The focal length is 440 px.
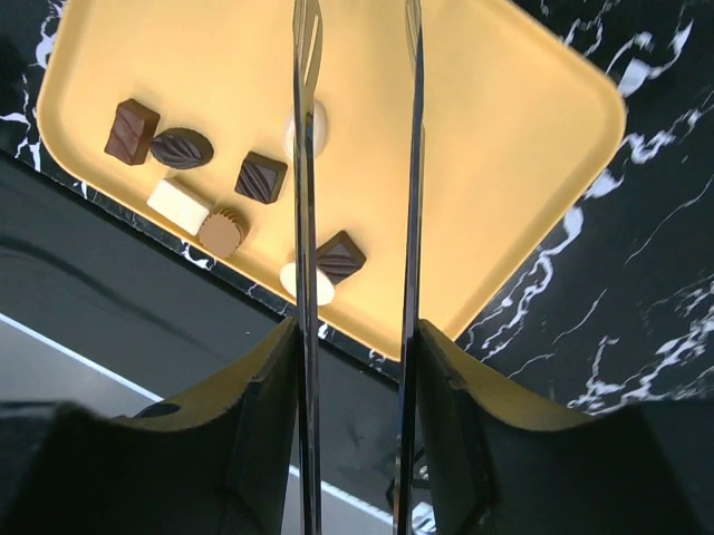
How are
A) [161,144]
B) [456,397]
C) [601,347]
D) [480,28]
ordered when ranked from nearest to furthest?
[456,397] → [480,28] → [161,144] → [601,347]

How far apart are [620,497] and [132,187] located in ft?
1.037

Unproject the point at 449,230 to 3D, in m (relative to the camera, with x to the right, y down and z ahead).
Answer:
(0.058, -0.028, 0.289)

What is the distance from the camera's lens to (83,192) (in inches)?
11.70

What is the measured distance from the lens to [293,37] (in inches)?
9.73

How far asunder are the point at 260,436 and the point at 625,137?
27.5 centimetres

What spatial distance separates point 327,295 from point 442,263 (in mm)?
81

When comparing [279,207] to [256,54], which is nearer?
[256,54]

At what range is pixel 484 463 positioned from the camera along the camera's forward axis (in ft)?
0.211

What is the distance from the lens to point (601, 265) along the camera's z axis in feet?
0.970

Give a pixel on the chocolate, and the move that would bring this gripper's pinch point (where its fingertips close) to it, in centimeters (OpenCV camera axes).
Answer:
[260, 176], offset (-6.0, -7.8, 11.8)

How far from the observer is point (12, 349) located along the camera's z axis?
0.349m

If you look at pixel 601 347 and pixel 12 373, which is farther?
pixel 12 373

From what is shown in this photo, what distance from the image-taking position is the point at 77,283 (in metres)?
0.322

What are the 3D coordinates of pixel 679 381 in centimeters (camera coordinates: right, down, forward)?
(24.2, 8.3, 32.9)

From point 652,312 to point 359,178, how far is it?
0.745 feet

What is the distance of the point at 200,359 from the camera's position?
34.3 centimetres

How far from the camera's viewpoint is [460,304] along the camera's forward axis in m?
0.310
